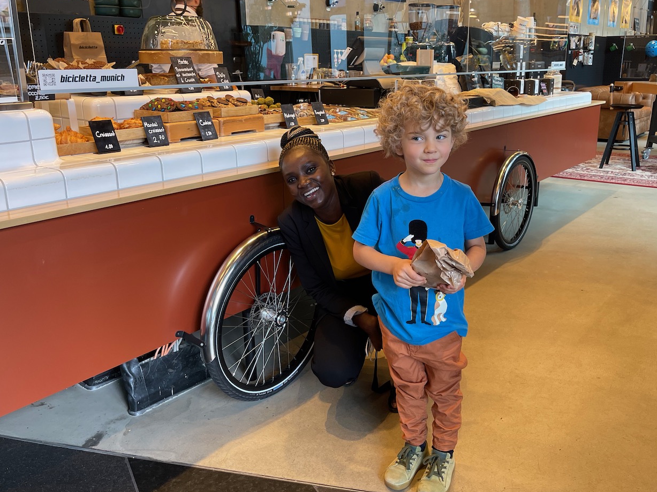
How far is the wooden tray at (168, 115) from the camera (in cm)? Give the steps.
Edges: (133, 115), (194, 117)
Physical span ≈ 24.0 cm
Apparent span = sqrt((194 - 133)^2 + (117 - 115)^2) = 61 px
Focal length ≈ 570 px
Distance = focal length * physical span / apparent span = 570 * 24.0 / 61 = 224.3 cm
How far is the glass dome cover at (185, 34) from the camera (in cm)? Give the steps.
Edges: (141, 37), (215, 38)
Physical span ≈ 37.7 cm
Apparent span = sqrt((215 - 141)^2 + (38 - 37)^2) = 74 px
Distance = focal length * physical span / apparent span = 570 * 37.7 / 74 = 290.4 cm
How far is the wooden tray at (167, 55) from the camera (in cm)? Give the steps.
Edges: (138, 56), (223, 56)
Physical span ≈ 39.0 cm
Apparent span = 223 - 138 = 85 px
Distance = focal length * physical span / apparent span = 570 * 39.0 / 85 = 261.5 cm
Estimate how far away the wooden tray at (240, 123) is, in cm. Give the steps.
Edges: (217, 128), (264, 123)
Physical span ≈ 20.0 cm
Apparent span = sqrt((264 - 217)^2 + (128 - 123)^2) = 47 px
Distance = focal length * physical span / apparent span = 570 * 20.0 / 47 = 242.6 cm
